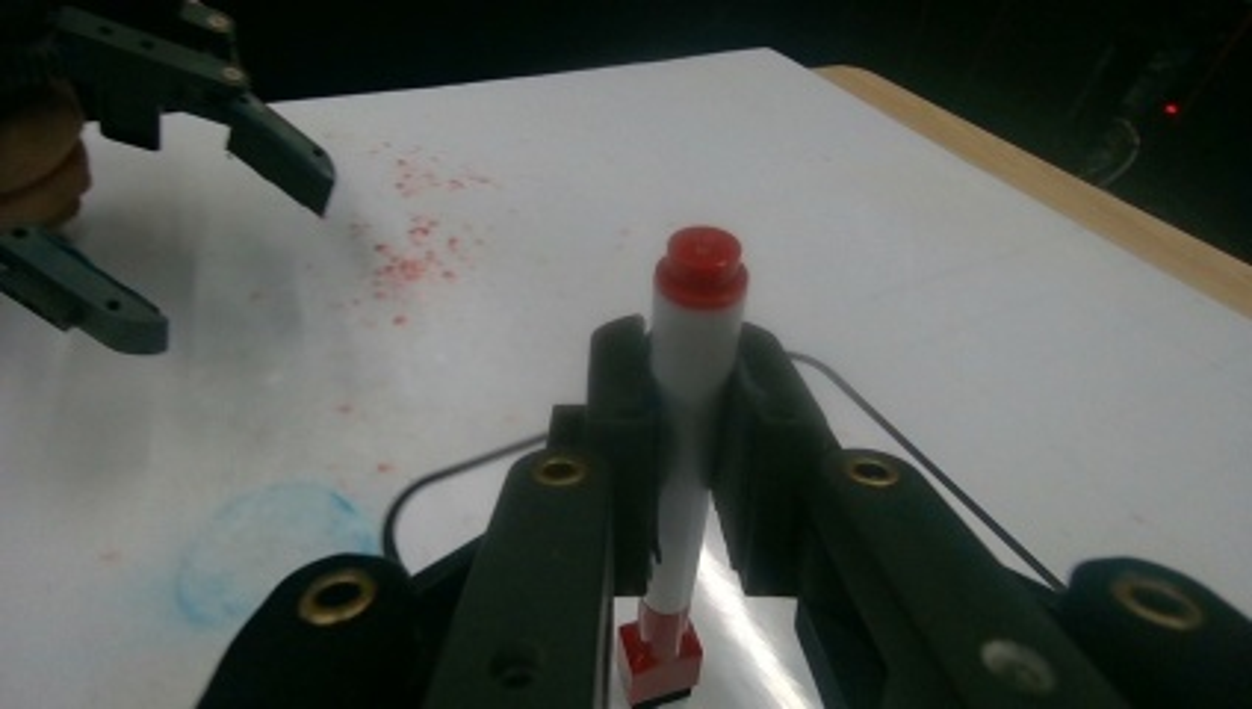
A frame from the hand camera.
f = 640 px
(1) If only the left half of the picture were blacked out, would the blue scribbled circle be mostly blacked out too?
Solution: yes
(2) With the camera turned upside down around its lens axis, which side of the red cap seen at (701,273) would the blue scribbled circle be on, right or left?
Solution: right
(3) Suppose you tipped the photo onto its side so its top edge faced right. Which of the red cap seen at (701,273) or the blue scribbled circle would sit nearer the right edge?
Solution: the red cap
(4) Suppose a depth sensor read the red cap seen at (701,273) as exactly as far away as the blue scribbled circle, and the reading for the blue scribbled circle was accurate. Was the reading for the red cap seen at (701,273) too low or too high?
Solution: too high
